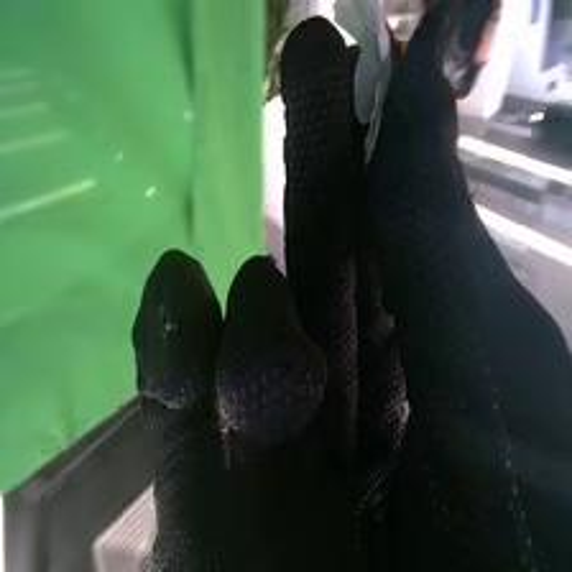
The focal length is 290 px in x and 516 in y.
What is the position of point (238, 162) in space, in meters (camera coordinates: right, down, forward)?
(-0.222, -0.305, 1.282)

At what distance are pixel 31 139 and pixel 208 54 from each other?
59.9 centimetres

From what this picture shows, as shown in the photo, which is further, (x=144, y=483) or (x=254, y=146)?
(x=144, y=483)

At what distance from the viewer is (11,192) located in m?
0.901

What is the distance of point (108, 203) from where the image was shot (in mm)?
1075

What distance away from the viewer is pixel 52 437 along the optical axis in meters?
1.146

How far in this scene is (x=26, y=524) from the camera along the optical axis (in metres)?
2.004

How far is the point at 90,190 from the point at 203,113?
1.436 ft

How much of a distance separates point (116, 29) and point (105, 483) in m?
1.981

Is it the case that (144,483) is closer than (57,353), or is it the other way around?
(57,353)

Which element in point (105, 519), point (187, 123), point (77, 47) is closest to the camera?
point (77, 47)

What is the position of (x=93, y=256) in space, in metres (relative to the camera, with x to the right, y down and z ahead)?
(-0.743, -0.059, 1.088)

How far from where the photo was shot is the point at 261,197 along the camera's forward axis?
1.373 metres

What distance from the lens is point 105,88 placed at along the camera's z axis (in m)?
0.983

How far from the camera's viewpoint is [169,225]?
4.032ft

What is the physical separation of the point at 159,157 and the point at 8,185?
450 millimetres

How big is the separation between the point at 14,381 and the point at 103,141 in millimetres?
580

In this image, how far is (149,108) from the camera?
1077 mm

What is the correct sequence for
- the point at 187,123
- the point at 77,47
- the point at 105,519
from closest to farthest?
the point at 77,47 < the point at 187,123 < the point at 105,519

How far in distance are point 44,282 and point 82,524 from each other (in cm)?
150.9

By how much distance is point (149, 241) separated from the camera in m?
1.197

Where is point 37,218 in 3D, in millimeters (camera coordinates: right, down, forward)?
(-842, -124, 956)
